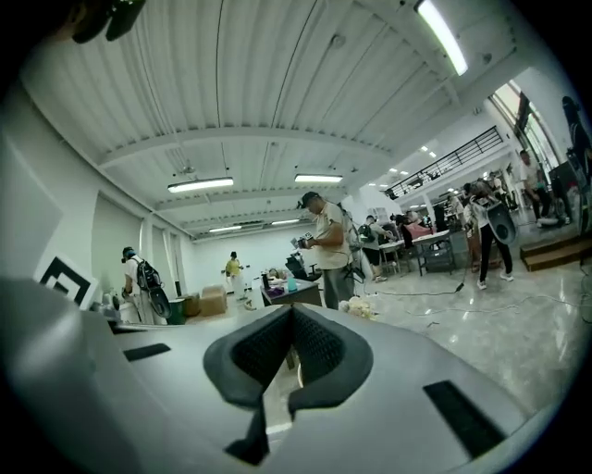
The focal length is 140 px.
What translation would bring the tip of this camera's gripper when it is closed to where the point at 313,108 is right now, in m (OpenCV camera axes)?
(0.246, -1.694, 1.353)

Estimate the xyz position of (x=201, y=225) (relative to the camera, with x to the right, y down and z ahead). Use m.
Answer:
(-3.109, -0.263, 4.100)

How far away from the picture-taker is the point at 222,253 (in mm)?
4709

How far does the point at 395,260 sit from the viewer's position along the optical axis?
2863 millimetres

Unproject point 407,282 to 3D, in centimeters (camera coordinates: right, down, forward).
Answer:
(212.2, 93.4, 212.0)

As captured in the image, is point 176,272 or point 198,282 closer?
point 176,272

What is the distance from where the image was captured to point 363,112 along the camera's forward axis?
156.4 cm

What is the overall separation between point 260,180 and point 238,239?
8.836ft

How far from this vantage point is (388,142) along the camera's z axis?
225.4 cm

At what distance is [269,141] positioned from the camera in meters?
1.698

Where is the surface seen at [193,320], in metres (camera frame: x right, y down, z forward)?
(-2.324, 2.011, 2.462)

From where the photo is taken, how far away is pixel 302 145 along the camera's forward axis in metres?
2.156

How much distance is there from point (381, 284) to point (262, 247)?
12.653 ft

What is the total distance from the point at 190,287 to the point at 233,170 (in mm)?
4111

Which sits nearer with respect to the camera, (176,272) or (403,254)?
(403,254)

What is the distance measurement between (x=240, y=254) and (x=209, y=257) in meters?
1.193

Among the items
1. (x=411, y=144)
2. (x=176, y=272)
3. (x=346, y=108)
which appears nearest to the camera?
(x=346, y=108)

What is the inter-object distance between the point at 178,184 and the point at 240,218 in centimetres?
271.8

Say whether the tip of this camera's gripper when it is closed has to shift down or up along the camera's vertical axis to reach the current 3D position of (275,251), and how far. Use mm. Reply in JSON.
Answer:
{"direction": "down", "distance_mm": 597}

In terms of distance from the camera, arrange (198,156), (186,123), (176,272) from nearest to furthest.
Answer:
(186,123) → (198,156) → (176,272)

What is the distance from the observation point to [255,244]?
489.6 cm

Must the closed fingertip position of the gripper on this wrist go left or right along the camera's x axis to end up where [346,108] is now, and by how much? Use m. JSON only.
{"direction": "right", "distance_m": 0.730}

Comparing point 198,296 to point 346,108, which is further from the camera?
point 198,296

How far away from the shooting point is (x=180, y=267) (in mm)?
3728

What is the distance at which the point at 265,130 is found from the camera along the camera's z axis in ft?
5.252

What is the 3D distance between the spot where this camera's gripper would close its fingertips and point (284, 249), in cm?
499.2

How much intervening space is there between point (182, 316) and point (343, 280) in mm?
3480
